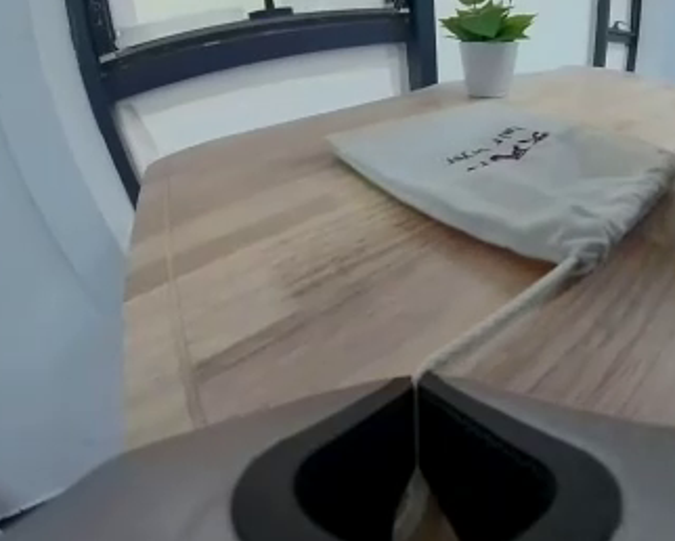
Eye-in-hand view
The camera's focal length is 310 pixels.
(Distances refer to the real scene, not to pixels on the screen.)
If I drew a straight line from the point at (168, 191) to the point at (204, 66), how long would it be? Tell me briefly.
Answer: Somewhere around 50.4 centimetres.
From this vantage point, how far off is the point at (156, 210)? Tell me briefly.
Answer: That's 31.8 centimetres.
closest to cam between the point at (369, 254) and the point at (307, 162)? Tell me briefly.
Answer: The point at (369, 254) is closer to the camera.
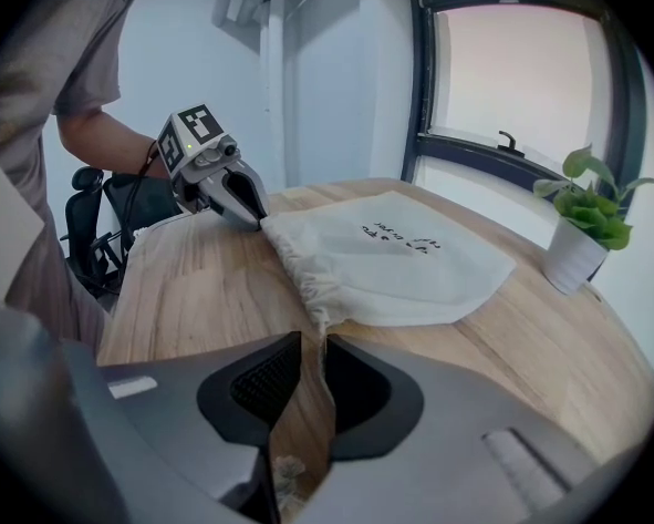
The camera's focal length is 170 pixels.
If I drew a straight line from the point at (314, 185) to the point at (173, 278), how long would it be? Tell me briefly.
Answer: Somewhere around 39.5 centimetres.
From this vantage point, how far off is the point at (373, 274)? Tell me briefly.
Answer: That's 14.5 centimetres.
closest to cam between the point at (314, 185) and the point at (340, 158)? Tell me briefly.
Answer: The point at (314, 185) is closer to the camera.
